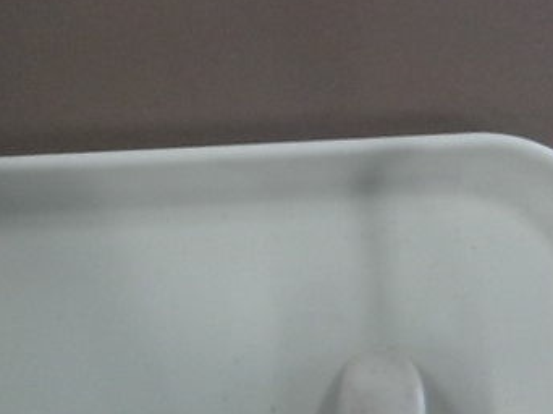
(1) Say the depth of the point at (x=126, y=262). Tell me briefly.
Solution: 16.5 centimeters from the camera.
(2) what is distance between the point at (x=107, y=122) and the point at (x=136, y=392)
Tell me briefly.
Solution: Best guess: 5.9 centimeters.
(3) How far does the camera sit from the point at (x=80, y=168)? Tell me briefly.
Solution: 15.9 centimeters, roughly.
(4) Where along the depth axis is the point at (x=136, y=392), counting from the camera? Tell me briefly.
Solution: It's roughly 16.3 centimeters from the lens.
